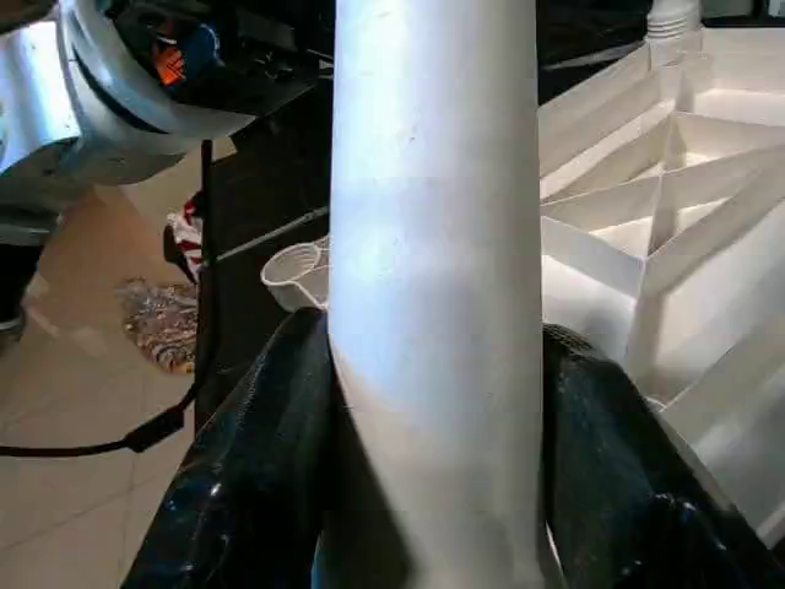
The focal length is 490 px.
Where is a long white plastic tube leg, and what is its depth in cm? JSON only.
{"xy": [437, 315], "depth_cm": 8.0}
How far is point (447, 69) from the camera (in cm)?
8.3
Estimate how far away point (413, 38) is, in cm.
8.3
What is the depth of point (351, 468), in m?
0.085
